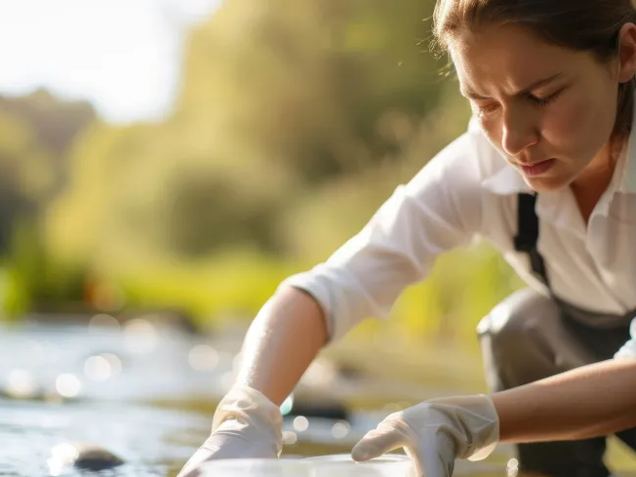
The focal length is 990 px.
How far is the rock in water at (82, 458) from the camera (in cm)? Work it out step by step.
Edge pixels: (51, 454), (124, 461)
True span ≈ 12.5 cm
Span in pixels = sqrt((124 - 51)^2 + (461 - 454)^2) = 73 px
Depth = focal length * true span / span in pixels = 990 * 12.5 / 73 = 169.5 cm
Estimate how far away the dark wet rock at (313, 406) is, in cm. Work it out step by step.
Edge pixels: (284, 414), (349, 418)
True span ≈ 16.7 cm
Span in pixels = sqrt((349 - 284)^2 + (418 - 414)^2) = 65 px
Depth = focal length * true span / span in pixels = 990 * 16.7 / 65 = 254.4 cm
